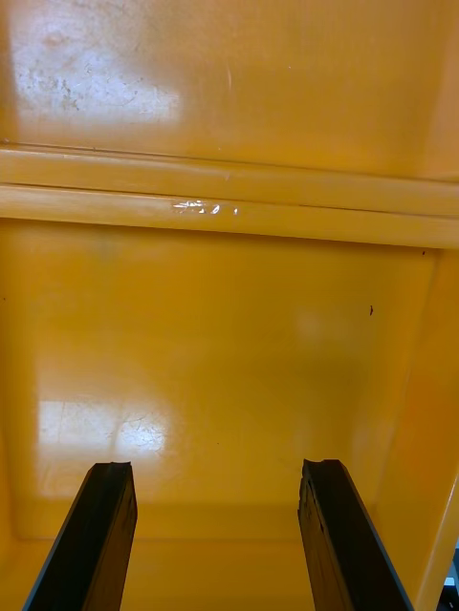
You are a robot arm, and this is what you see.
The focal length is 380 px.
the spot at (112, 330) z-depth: 26 centimeters
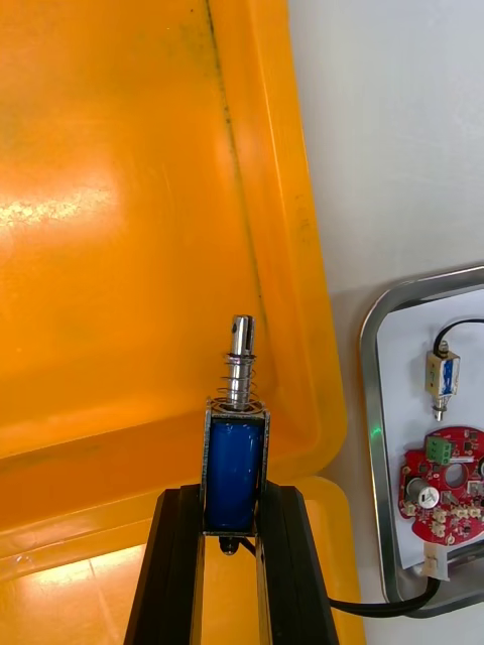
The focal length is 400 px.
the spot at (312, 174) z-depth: 25 centimeters
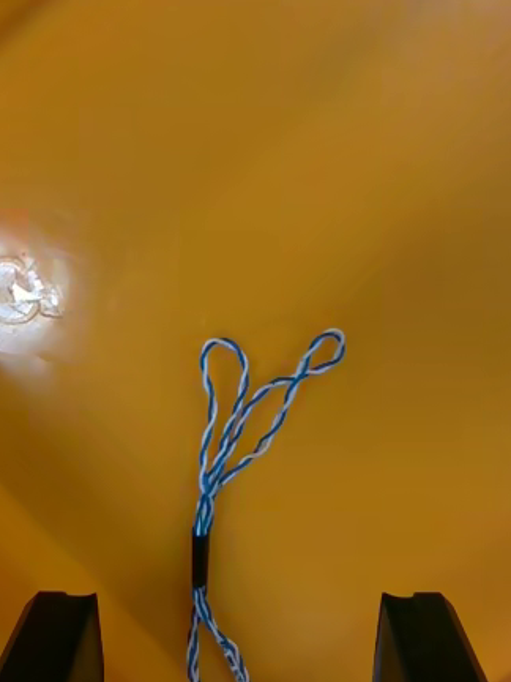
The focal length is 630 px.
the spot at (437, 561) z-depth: 21 centimeters
